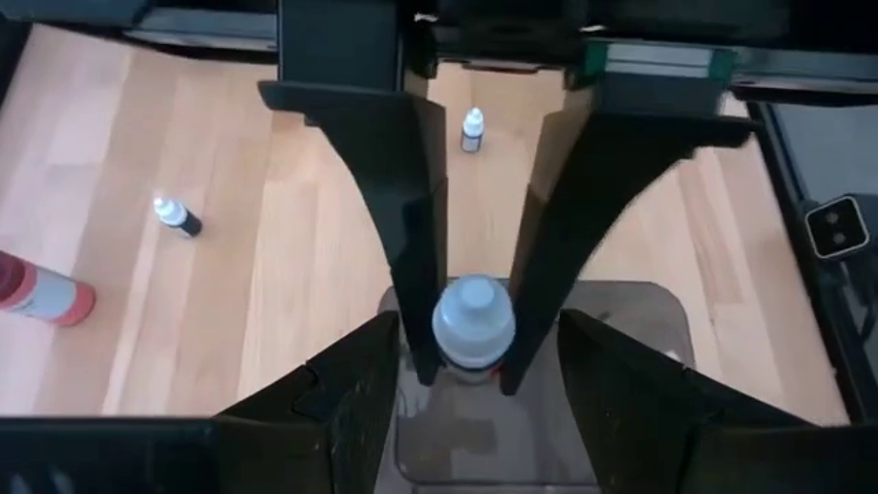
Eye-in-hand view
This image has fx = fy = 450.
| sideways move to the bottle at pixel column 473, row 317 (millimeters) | 4 left |
